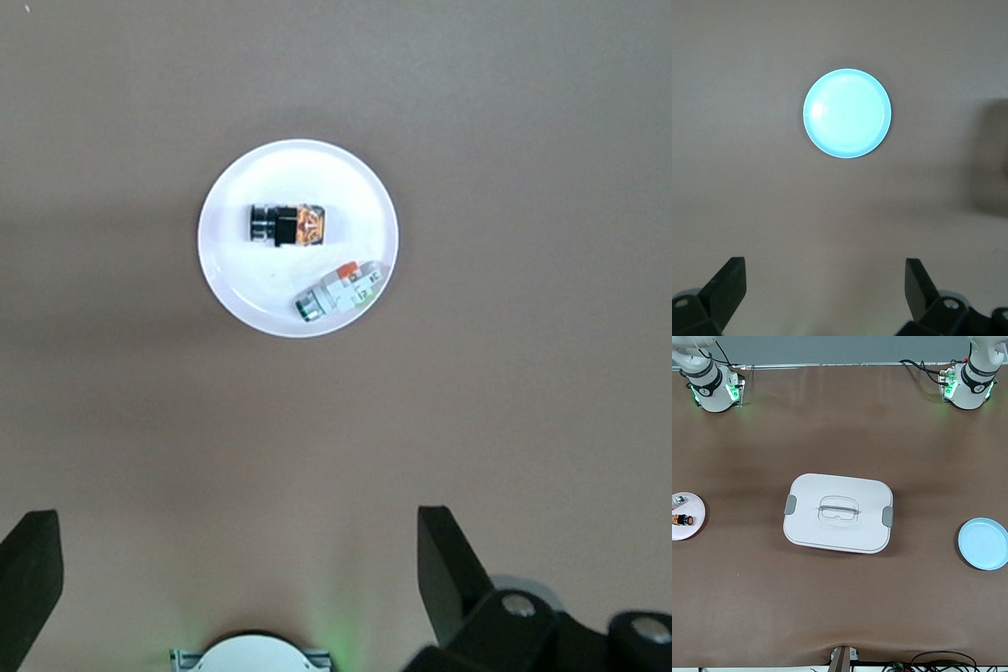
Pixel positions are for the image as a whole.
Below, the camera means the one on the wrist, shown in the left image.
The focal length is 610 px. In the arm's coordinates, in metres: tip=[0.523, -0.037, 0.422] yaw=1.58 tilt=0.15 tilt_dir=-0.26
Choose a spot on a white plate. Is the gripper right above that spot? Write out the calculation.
White plate: at (268, 278)
Where the gripper would land: (280, 246)
Error right in the image ≈ -0.013 m
Error up in the image ≈ -0.032 m
Image right, in the arm's axes = (cos(yaw), sin(yaw)) = (cos(1.58), sin(1.58)) = (-0.009, 1.000)
Image up, in the arm's axes = (-sin(yaw), cos(yaw)) = (-1.000, -0.009)
Move = error right × image right + error up × image up = -0.013 × (-0.009, 1.000) + (-0.032) × (-1.000, -0.009) = (0.032, -0.013) m
Target = tip + move = (0.523, -0.037) + (0.032, -0.013) = (0.555, -0.050) m
Distance to move = √(0.032² + (-0.013)²) = 0.035 m
Lined up (within 0.02 m)? 0.035 ≥ 0.02, so no
